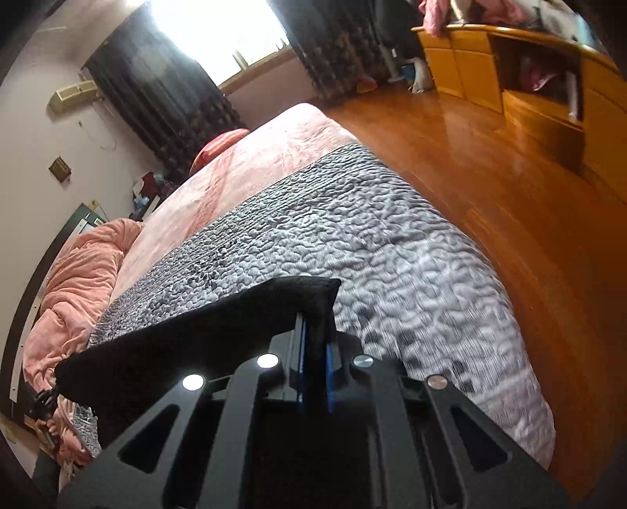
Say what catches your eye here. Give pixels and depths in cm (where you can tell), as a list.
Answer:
- black pants (188, 345)
- bed (392, 251): 35.8 cm

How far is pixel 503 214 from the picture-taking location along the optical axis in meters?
0.762

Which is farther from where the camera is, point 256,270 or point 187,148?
point 187,148

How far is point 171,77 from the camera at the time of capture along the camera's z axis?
1.917 metres

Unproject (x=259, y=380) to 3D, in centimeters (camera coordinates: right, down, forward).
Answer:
(-1.7, 4.0, 7.0)

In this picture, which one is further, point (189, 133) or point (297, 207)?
point (189, 133)

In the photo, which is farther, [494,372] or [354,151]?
[354,151]

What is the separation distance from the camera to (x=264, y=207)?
0.607 meters

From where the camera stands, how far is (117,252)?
1.144 metres

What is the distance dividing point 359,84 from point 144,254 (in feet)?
9.505

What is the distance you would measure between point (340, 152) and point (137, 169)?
298.2 cm

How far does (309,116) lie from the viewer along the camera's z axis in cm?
98.0

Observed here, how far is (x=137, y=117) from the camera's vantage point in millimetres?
2089

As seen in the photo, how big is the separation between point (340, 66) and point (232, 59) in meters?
1.348

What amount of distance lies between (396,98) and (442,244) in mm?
2303

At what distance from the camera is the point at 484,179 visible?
0.900 m

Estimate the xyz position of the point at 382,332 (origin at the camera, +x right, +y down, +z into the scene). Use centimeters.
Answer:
(8.9, 9.6, 28.9)

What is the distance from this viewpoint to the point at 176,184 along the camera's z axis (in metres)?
2.762
